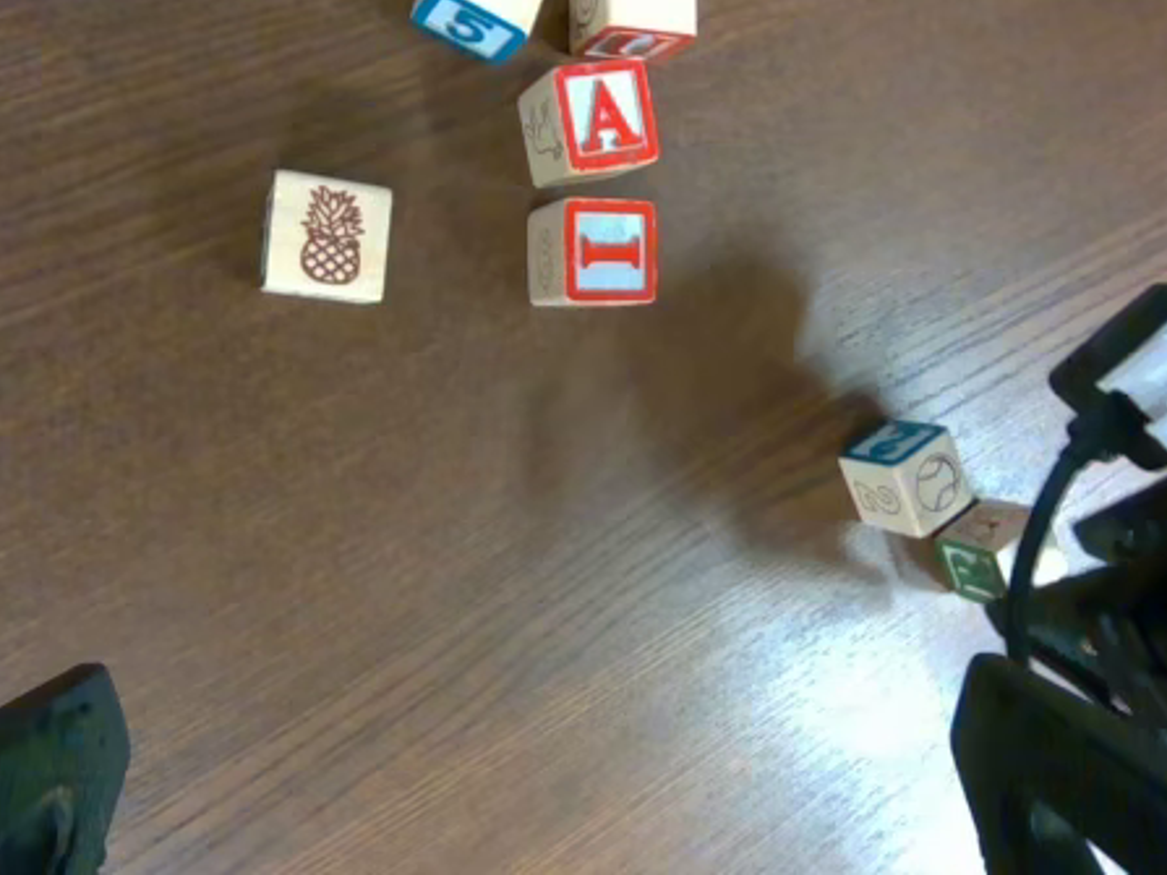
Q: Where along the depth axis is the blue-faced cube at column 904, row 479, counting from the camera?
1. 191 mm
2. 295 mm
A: 2. 295 mm
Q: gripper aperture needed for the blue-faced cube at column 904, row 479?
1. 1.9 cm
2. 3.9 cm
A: 2. 3.9 cm
